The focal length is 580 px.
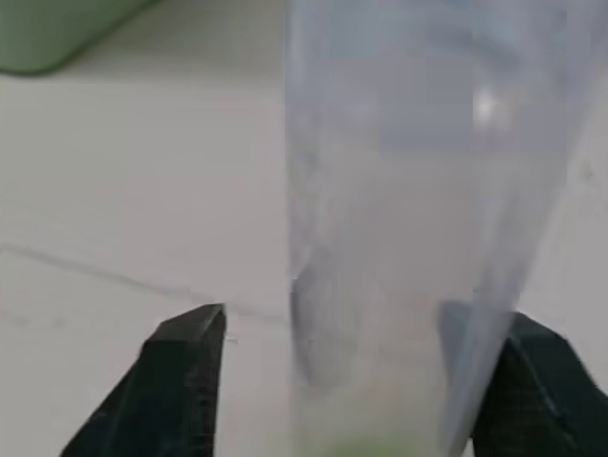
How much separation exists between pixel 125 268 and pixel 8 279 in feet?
0.117

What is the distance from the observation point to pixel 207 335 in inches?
3.17

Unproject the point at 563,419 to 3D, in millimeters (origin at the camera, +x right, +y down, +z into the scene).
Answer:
(29, 21, 64)

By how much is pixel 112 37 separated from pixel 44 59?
6.4 cm

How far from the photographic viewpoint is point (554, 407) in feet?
0.215

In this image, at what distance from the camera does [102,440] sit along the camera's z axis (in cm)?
6.3

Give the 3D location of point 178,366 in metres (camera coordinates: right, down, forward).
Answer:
(-0.016, 0.017, 0.071)

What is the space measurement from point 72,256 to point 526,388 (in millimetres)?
155

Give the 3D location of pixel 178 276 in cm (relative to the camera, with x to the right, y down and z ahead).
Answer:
(-4.0, 1.5, 18.0)

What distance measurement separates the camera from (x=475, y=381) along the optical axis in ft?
0.249

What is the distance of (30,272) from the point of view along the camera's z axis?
17.7cm

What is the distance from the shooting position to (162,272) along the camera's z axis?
0.181 m

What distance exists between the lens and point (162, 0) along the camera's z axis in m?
0.383

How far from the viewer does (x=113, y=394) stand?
6.8cm

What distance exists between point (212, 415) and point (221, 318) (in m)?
0.016

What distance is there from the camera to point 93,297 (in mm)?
171
